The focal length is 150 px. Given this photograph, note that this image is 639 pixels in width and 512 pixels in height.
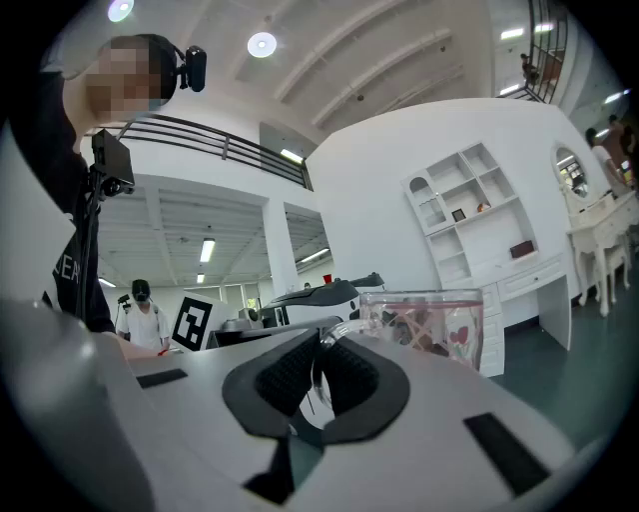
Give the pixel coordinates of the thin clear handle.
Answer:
(322,353)

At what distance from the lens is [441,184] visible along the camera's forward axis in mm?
1321

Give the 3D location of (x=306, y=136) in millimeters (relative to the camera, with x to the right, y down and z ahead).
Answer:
(-416, -3244, 3488)

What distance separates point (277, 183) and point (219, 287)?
5.18 metres

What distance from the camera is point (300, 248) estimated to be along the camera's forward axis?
4.87 m

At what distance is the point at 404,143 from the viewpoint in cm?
156.2

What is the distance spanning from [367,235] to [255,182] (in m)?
1.70

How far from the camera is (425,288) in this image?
1.47m

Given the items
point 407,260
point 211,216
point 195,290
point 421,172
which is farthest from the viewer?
point 195,290

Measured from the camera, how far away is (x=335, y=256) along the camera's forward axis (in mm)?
2391

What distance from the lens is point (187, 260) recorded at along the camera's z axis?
10.796ft

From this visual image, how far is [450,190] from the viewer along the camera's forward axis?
110.9cm

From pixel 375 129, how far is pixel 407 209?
4.614 ft

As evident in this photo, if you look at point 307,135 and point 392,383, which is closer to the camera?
point 392,383

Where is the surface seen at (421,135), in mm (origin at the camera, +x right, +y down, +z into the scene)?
(1277, -1519, 1396)

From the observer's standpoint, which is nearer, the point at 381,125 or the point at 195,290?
the point at 381,125

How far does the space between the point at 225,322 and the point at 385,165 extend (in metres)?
2.30

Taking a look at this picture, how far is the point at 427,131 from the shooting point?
4.374 ft
